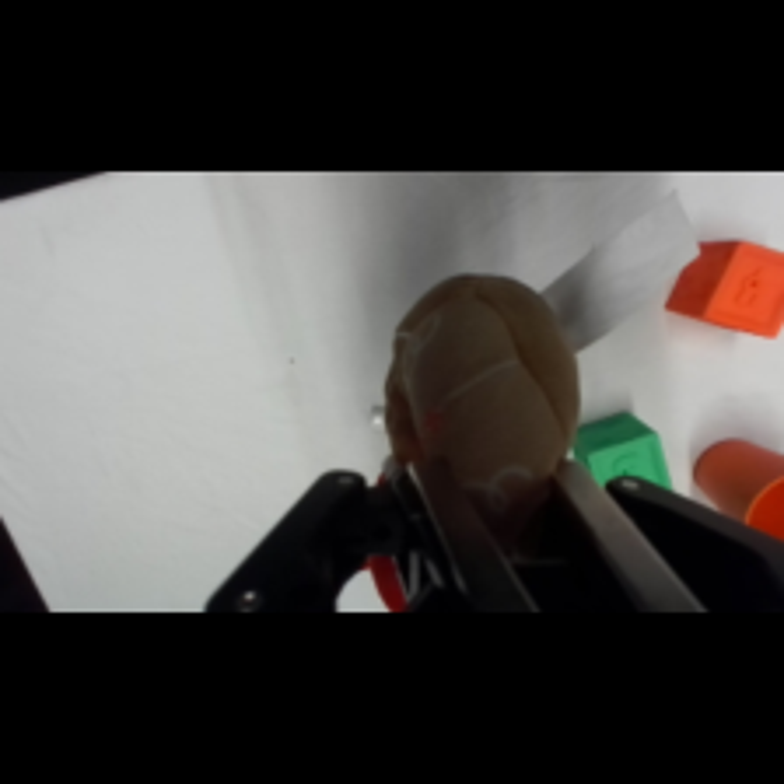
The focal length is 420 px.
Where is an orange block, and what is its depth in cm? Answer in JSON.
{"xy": [740, 288], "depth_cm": 30.2}
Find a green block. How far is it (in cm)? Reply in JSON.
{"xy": [614, 446], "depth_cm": 34.2}
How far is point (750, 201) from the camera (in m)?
0.33
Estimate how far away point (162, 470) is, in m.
0.43
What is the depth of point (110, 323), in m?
0.39
